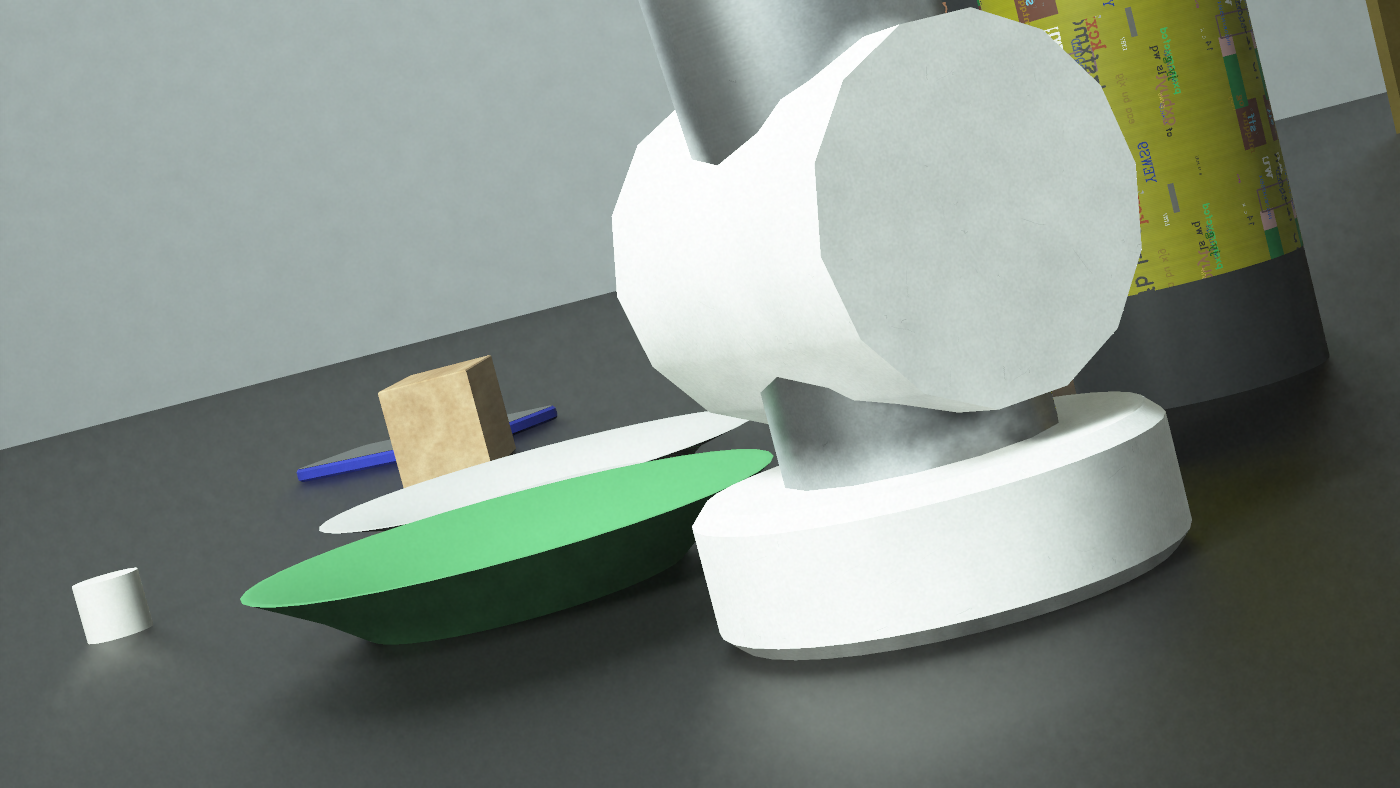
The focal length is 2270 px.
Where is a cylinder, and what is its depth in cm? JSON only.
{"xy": [112, 606], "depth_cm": 87.9}
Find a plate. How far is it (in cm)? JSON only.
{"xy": [504, 540], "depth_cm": 78.9}
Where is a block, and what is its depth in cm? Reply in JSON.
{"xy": [446, 420], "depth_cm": 115.0}
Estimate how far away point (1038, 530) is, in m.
0.499
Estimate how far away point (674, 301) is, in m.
0.548
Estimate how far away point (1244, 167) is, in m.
0.758
